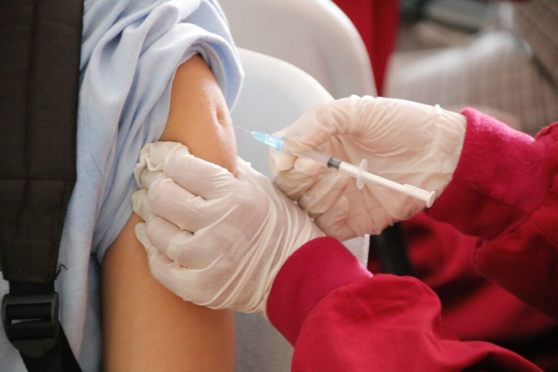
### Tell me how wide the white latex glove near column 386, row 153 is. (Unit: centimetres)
around 9.7 cm

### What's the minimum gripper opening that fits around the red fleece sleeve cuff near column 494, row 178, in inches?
around 3.2 in

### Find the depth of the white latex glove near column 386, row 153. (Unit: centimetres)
around 63.4 cm

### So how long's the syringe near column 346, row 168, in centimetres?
around 15.0 cm

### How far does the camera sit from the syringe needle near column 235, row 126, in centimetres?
around 60.2 cm

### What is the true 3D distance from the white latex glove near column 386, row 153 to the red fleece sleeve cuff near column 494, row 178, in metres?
around 0.080 m

